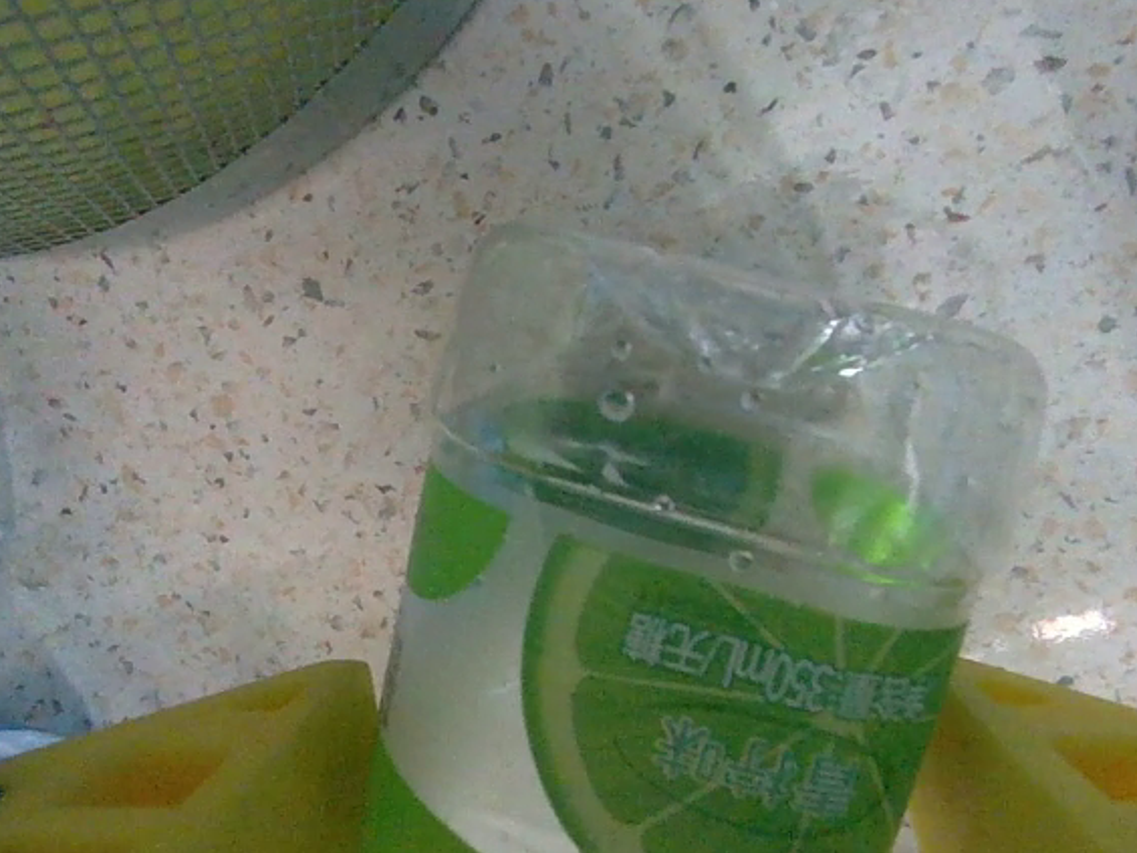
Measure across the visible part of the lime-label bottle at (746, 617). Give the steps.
Actual size ≈ 5.0 cm
Endpoints: (411, 544), (955, 663)
Size in pixels = √((955 − 411)² + (663 − 544)²) = 557 px
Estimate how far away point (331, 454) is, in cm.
13.2
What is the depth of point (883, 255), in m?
0.112
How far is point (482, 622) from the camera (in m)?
0.067
